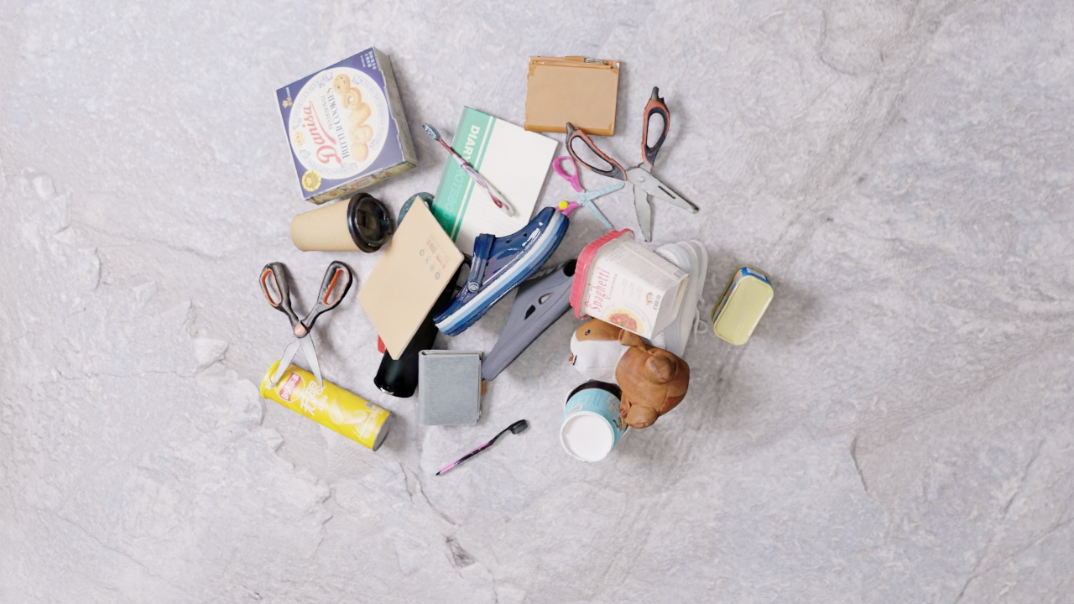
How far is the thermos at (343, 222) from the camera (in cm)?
118.7
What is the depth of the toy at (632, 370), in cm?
107.9
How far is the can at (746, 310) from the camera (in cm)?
107.8
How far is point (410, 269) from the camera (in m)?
1.162
